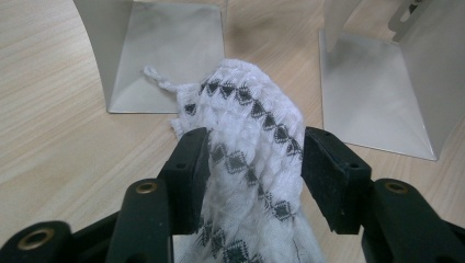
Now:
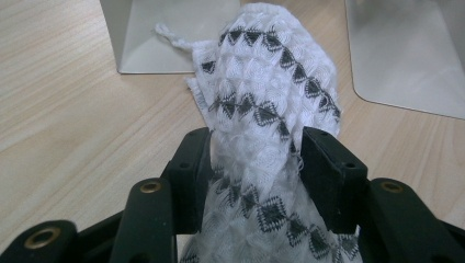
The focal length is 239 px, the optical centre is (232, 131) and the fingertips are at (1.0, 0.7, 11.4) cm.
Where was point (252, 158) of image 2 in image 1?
[222, 204]
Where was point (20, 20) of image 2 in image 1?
[17, 59]
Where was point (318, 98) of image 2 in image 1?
[286, 144]
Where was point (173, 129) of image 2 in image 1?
[157, 167]
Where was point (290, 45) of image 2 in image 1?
[261, 97]
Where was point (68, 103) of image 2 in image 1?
[59, 141]
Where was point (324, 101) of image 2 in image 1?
[290, 147]
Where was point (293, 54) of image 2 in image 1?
[263, 105]
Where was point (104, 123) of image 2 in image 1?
[92, 161]
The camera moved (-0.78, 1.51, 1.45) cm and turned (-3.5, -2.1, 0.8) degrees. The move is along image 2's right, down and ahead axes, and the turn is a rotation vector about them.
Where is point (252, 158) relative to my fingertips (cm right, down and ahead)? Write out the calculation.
Same point in image 1: (222, 204)
Lens distortion: small
Corrected for the turn = (222, 204) rotated by (3.5, 2.1, -0.8) degrees = (232, 188)
Parallax in y = 188 − 158 = 30 px
Pixels from centre = 188 − 131 = 57 px
Depth = (focal length × move down − pixels from centre × move ahead) ÷ parallax = (239 × 1.51 − 57 × 1.45) ÷ 30 = (360.89 − 82.65) ÷ 30 = 278.24 ÷ 30 = 9.3 cm
Right of the camera = (x − centre x) × depth ÷ focal length = (252 − 232) × 9.3 ÷ 239 = 0.8 cm
Down from the camera = (y − centre y) × depth ÷ focal length = (158 − 131) × 9.3 ÷ 239 = 1.1 cm
Offset = (right, down, depth) − fingertips = (0.8, 1.1, 9.3) − (1.0, 0.7, 11.4) = (-0.2, 0.4, -2.1) cm
Between the fingers? yes
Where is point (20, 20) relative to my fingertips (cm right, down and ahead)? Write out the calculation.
Same point in image 1: (17, 59)
Lens distortion: small
Corrected for the turn = (17, 59) rotated by (3.5, 2.1, -0.8) degrees = (27, 48)
Parallax in y = 48 − 20 = 28 px
Pixels from centre = 48 − 131 = -83 px
Depth = (focal length × move down − pixels from centre × move ahead) ÷ parallax = (239 × 1.51 − (-83) × 1.45) ÷ 28 = (360.89 − (-120.35)) ÷ 28 = 481.24 ÷ 28 = 17.2 cm
Right of the camera ≈ -15.4 cm
Down from the camera ≈ -8.1 cm
Offset = (right, down, depth) − fingertips = (-15.4, -8.1, 17.2) − (1.0, 0.7, 11.4) = (-16.4, -8.8, 5.8) cm
Between the fingers? no
